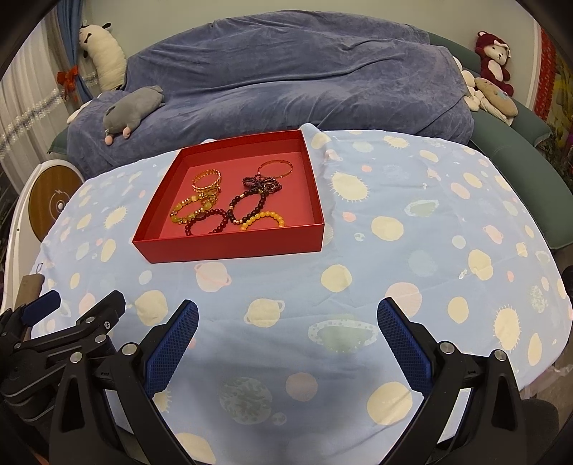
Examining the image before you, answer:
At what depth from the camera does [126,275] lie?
263mm

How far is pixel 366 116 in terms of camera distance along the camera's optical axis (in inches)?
31.14

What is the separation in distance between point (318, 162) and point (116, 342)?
0.425 meters

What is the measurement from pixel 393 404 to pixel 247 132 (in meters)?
0.949

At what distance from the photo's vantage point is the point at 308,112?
0.791 m

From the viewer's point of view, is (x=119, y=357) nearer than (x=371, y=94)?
Yes

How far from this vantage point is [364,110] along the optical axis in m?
0.779

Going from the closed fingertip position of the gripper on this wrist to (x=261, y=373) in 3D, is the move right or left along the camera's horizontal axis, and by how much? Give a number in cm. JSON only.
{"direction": "left", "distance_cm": 2.6}

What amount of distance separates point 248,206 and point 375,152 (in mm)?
281

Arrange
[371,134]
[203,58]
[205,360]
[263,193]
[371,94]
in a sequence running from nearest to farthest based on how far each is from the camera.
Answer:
[205,360]
[263,193]
[371,134]
[371,94]
[203,58]

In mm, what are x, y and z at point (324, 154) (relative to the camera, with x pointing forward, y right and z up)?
(384, 67, 159)

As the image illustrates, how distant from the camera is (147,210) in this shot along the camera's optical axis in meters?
0.272

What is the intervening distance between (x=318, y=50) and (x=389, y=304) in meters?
1.348

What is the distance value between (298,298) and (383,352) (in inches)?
4.24

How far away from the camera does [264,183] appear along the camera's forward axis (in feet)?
1.133

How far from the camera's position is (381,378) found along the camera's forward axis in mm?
170

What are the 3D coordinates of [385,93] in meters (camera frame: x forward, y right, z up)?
(0.790, 0.452, 0.682)

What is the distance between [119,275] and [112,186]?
0.322 m

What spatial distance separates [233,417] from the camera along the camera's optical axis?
0.156 meters

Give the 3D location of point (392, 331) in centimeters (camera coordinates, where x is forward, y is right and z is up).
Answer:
(9.2, 5.0, -4.4)

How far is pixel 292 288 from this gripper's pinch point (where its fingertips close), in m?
0.113

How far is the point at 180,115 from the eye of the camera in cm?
82.9

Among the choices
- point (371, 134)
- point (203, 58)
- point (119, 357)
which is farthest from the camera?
point (203, 58)

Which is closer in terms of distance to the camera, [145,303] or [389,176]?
[145,303]

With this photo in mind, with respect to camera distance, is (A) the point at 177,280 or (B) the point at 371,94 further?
(B) the point at 371,94

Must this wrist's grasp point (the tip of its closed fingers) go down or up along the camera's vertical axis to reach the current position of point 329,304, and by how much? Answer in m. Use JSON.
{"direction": "down", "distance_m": 0.031}

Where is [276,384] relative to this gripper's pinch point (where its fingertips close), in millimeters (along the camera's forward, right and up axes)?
(49, -12, -99)
